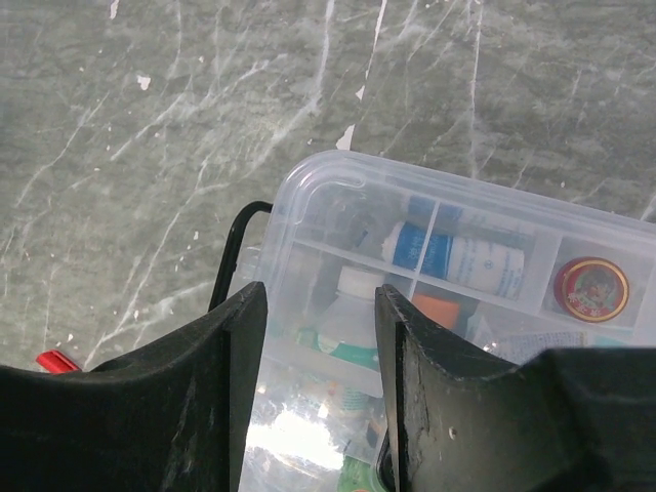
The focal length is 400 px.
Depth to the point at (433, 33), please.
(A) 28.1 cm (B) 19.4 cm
A
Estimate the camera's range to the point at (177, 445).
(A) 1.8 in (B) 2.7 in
B
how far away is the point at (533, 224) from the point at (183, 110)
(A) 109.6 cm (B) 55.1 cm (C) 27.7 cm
C
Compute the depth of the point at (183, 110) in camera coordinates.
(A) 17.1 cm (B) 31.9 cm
B
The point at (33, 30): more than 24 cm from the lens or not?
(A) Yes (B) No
A
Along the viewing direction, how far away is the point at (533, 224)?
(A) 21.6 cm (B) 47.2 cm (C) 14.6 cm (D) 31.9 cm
C
